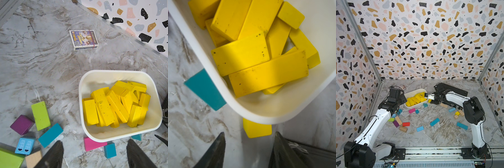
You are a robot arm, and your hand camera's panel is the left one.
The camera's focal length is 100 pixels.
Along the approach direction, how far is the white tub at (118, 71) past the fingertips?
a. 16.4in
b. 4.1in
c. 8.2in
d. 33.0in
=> c
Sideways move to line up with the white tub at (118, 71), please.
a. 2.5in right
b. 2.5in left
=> a
